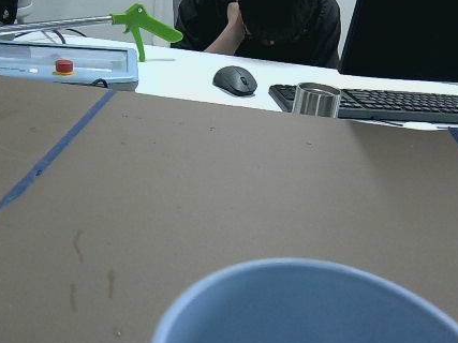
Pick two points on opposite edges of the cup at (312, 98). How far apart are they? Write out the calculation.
Real size ≈ 5.4 cm
Endpoints: (295, 97), (339, 102)
Apparent size = √((339 − 295)² + (102 − 97)²) = 44 px
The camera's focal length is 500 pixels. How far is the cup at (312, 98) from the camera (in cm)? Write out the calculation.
Depth = focal length × real size ÷ apparent size = 500 × 5.4 ÷ 44 = 61.4 cm
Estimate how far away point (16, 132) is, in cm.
44.8
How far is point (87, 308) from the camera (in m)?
0.262
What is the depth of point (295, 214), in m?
0.377
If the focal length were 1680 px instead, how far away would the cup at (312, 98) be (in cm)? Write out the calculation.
Depth = focal length × real size ÷ apparent size = 1680 × 5.4 ÷ 44 = 206.2 cm
